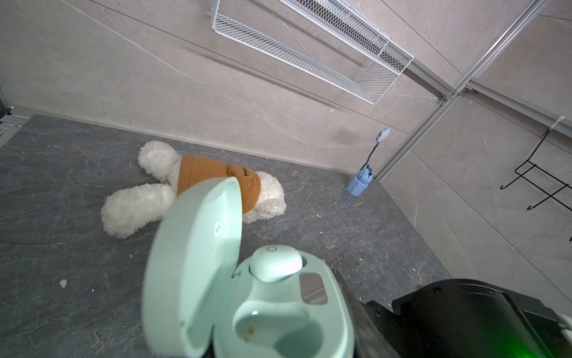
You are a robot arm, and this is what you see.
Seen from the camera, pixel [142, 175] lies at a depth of 41.4 centimetres.
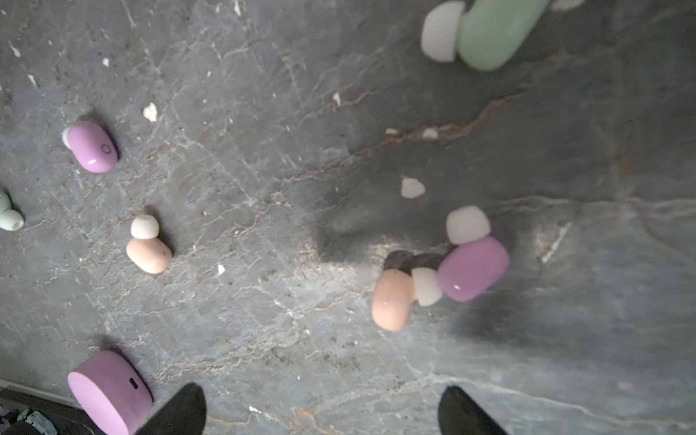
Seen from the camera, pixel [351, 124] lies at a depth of 10.1 centimetres.
